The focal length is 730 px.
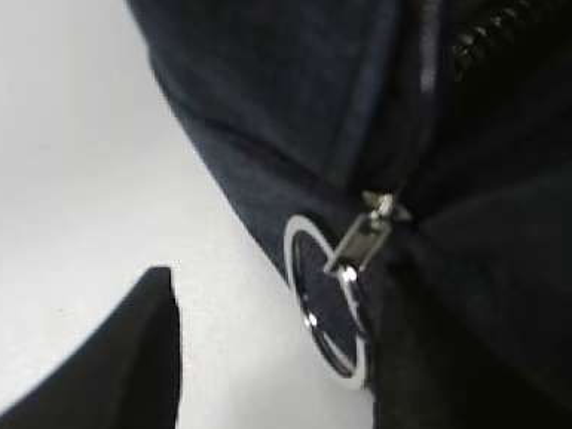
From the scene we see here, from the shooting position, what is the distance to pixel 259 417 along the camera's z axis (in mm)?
185

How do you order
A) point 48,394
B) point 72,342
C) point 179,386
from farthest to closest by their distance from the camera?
1. point 72,342
2. point 179,386
3. point 48,394

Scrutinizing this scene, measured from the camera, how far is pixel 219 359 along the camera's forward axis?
0.619 ft

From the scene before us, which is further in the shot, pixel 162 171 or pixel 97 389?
pixel 162 171

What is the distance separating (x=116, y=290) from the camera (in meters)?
0.194

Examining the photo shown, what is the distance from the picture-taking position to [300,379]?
0.187 m

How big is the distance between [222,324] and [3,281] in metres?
0.060

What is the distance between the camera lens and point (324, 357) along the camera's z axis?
184mm

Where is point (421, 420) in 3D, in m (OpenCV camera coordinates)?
(0.016, 0.024, 0.089)

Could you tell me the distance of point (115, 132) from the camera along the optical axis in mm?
207

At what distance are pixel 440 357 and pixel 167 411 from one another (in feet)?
0.137

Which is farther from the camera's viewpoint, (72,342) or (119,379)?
(72,342)

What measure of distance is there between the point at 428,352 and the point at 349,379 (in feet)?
0.310

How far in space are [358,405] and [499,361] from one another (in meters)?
0.100

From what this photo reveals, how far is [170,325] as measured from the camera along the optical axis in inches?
4.24

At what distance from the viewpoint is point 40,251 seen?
198 millimetres

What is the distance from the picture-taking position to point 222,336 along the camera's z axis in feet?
0.625

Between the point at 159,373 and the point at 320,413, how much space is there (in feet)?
0.303

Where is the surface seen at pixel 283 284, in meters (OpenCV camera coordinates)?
(-0.001, 0.018, 0.193)

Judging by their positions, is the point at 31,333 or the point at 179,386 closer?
the point at 179,386

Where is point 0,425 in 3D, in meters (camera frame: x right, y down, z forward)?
(-0.029, 0.021, 0.076)

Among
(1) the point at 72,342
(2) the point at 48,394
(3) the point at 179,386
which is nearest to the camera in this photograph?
(2) the point at 48,394
